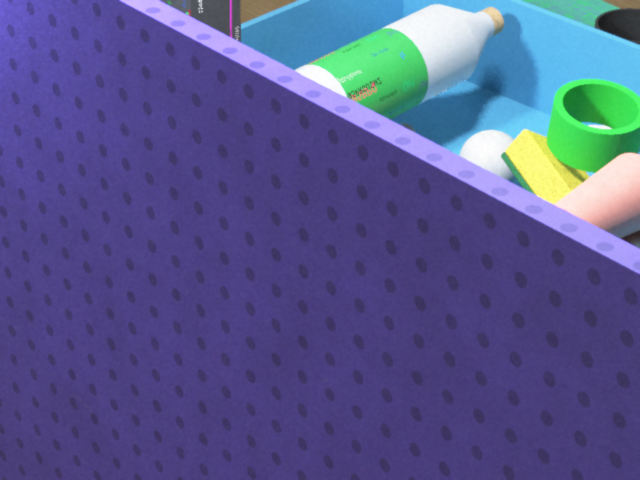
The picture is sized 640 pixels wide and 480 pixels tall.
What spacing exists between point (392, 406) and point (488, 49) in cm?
114.0

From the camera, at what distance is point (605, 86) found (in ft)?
7.412

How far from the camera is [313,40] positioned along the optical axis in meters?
2.489

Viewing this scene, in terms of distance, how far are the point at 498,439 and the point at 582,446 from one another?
7.3 cm

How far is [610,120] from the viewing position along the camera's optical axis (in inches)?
89.77

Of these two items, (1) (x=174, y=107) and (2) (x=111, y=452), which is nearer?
(1) (x=174, y=107)

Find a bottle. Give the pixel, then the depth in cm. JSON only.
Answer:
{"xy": [408, 59], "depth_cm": 230.1}

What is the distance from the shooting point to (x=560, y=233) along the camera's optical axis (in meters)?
1.252

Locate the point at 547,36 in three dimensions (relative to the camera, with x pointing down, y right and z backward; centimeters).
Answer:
(-22.0, 24.6, -244.5)

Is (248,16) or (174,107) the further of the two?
(248,16)

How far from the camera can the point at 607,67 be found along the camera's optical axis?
2400 mm

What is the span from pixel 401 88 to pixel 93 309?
69.3 centimetres

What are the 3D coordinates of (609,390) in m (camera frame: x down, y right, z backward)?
(0.084, 0.162, -1.264)

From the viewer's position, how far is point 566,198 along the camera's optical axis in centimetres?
207.6

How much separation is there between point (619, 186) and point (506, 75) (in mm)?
447

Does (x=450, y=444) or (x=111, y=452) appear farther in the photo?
(x=111, y=452)

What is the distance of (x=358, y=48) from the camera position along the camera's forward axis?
2.289 metres

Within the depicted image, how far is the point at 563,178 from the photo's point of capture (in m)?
2.206
